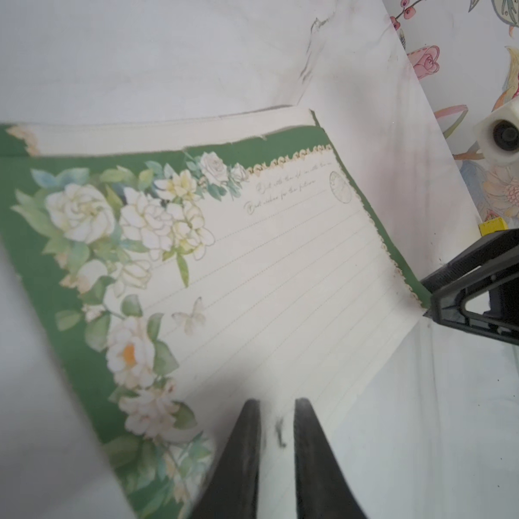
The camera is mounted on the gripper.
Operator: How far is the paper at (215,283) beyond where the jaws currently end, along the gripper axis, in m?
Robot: 0.025
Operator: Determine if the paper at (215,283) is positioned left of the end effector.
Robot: yes
